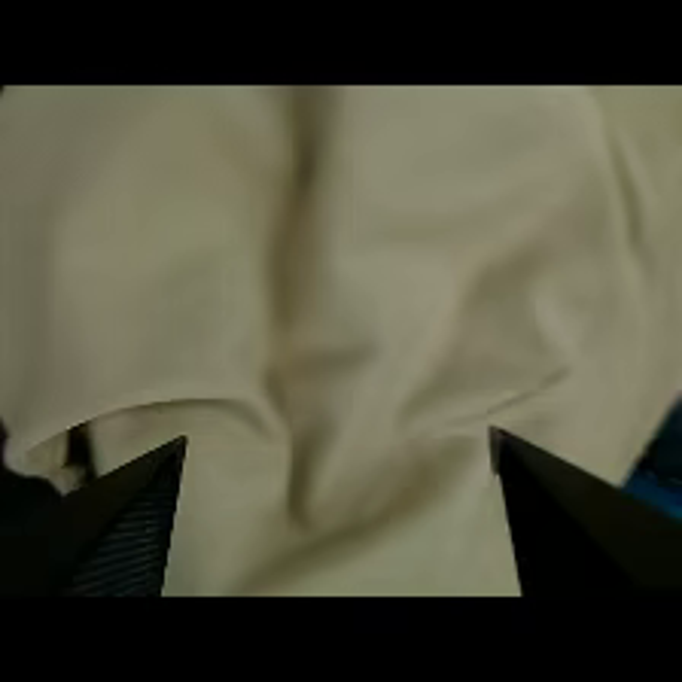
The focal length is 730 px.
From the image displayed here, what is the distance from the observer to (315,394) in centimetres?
29.9

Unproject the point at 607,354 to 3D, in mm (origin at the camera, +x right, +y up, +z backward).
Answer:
(139, -1, -352)

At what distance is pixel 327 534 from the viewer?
0.302 m

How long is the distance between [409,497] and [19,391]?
0.161 metres

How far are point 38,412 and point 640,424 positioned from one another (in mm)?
282

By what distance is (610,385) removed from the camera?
0.356m

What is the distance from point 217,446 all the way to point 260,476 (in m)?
0.021

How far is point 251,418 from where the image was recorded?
0.944ft

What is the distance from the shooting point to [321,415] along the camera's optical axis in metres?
0.300

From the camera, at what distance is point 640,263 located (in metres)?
0.358

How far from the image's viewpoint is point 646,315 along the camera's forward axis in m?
0.361

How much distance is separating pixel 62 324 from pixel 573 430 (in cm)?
23.6

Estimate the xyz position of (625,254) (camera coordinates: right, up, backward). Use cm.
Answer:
(14.9, 4.7, -35.4)

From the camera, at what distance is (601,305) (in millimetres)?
351

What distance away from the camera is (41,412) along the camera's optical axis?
0.886 feet

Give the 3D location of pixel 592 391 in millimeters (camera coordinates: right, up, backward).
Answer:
(131, -19, -350)

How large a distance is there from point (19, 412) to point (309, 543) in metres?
0.124
